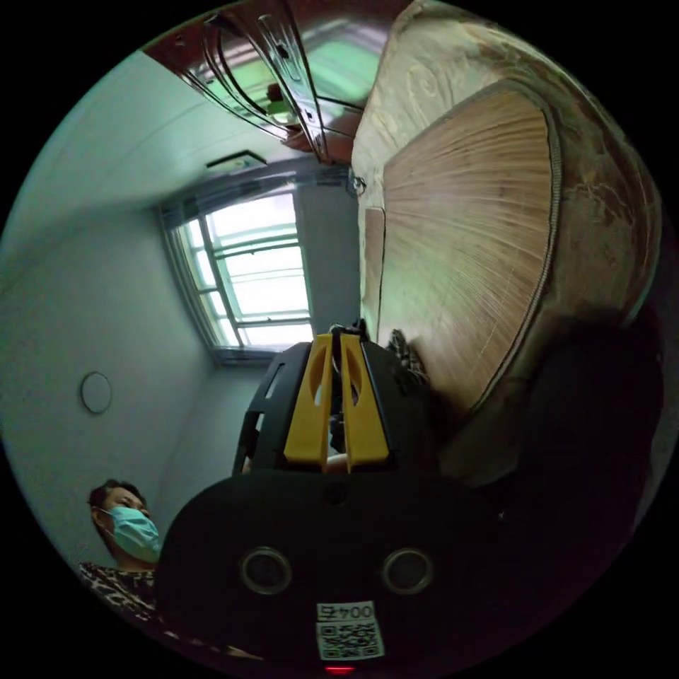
1. How far off is pixel (203, 398) from whoever took this picture?
2.91 m or so.
2. How far off is pixel (287, 296) from whoever took this picture?
2.72 m or so.
3. How far off is pixel (228, 414) from whoever took this picture?
2.73 m or so.
4. How far off is pixel (290, 196) from whoever took this picture?
1.85 m or so.
5. How far off is pixel (174, 383) from whoever took this picture?
2.39 m or so.
6. How far off is pixel (222, 416) from whoever took this picture?
2.69 m or so.
